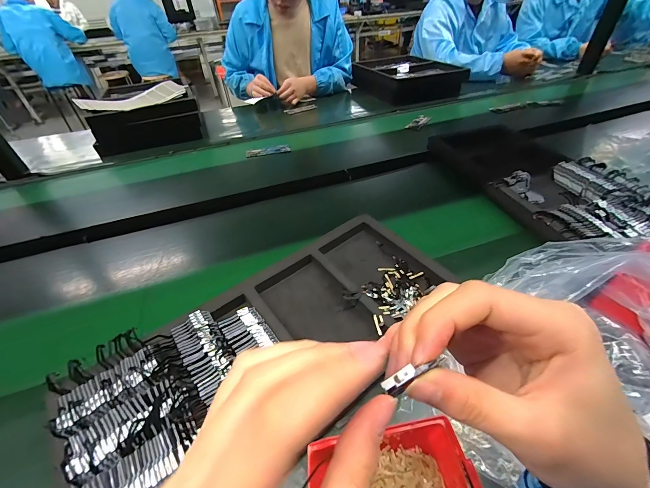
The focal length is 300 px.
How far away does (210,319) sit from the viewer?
37.8 cm

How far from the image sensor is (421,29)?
4.246 feet

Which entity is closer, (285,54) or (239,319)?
(239,319)

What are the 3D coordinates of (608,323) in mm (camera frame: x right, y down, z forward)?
(342, 96, 356)

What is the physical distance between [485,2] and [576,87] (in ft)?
1.684

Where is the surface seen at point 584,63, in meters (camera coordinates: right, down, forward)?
(0.964, -0.668, 1.095)

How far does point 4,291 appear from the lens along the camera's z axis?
1.045 m

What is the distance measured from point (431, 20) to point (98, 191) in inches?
54.77

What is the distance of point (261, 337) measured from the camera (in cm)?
35.3

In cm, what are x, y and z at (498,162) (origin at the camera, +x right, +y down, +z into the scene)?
(41.3, -19.3, 70.1)

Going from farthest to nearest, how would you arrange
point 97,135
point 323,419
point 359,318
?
point 97,135
point 359,318
point 323,419

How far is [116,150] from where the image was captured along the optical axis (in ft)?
2.794

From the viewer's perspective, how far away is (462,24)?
1.227m

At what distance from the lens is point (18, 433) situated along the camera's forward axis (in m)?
0.316

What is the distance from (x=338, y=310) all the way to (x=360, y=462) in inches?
12.58

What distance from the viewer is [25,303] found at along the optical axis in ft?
3.623

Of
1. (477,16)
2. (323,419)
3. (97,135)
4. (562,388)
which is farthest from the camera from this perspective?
(477,16)

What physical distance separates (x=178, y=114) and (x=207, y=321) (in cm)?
74.9

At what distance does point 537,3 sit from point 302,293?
1.825m

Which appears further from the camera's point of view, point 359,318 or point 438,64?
point 438,64

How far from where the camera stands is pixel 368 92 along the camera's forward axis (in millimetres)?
1356

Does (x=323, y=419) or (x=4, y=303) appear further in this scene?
(x=4, y=303)

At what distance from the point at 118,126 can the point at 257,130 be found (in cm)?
59.6
